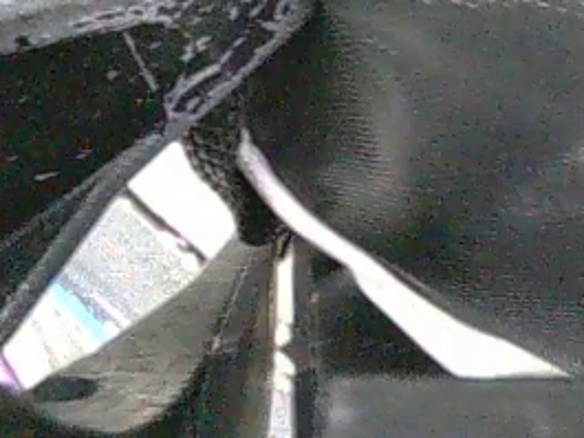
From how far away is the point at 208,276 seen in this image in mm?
112

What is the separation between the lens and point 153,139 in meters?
0.086

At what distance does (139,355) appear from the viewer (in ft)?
0.283

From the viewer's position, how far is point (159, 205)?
18.4 centimetres

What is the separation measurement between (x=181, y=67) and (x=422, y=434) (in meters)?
0.054

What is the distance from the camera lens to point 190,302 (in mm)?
103

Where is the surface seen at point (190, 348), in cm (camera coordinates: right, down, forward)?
(-1.0, 1.3, 8.8)

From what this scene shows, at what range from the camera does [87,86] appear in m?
0.077

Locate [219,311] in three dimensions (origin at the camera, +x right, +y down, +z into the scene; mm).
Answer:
(-8, 10, 99)

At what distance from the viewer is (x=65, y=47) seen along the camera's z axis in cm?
7.2

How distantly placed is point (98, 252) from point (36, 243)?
130mm

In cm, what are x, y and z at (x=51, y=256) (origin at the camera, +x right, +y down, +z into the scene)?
(-2.4, 0.4, 9.0)

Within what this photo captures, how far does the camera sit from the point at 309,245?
0.394 feet

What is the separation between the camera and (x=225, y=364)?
84mm
